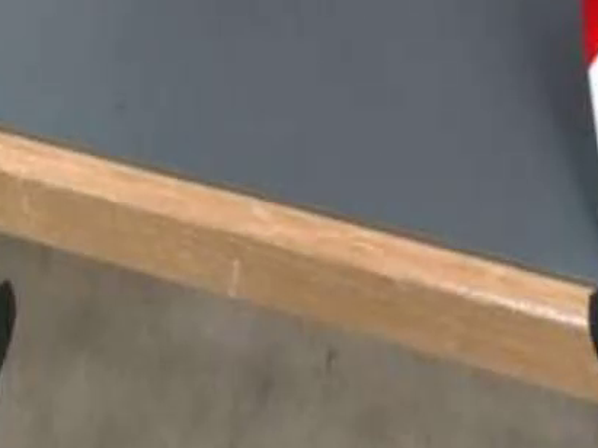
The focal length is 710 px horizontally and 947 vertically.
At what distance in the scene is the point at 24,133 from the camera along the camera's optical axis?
0.733 ft

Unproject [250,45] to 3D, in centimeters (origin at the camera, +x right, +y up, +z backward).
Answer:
(-1.7, 4.7, -25.7)

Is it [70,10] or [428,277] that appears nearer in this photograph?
[428,277]

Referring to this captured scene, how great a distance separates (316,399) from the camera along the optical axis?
1.084 meters

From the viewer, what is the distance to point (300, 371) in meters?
1.111

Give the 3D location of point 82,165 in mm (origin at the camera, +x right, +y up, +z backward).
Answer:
(-67, 13, -218)

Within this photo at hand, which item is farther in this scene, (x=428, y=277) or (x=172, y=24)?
(x=172, y=24)

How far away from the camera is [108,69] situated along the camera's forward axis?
0.800 feet

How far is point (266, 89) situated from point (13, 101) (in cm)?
8.4

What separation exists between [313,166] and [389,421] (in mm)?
892

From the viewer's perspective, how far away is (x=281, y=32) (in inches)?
10.37

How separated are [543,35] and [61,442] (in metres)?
0.882

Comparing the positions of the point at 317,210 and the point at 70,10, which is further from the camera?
the point at 70,10

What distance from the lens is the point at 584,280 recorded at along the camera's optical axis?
207mm

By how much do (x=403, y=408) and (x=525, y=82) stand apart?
0.874m

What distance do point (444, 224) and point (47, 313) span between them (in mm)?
1016

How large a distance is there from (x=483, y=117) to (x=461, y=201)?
3.4 centimetres

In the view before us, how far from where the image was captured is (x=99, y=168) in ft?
0.713

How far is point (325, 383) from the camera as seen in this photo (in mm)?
1101

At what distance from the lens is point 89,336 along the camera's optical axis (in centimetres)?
110.3

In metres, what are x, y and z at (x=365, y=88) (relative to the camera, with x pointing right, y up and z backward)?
(0.022, 0.034, -0.249)
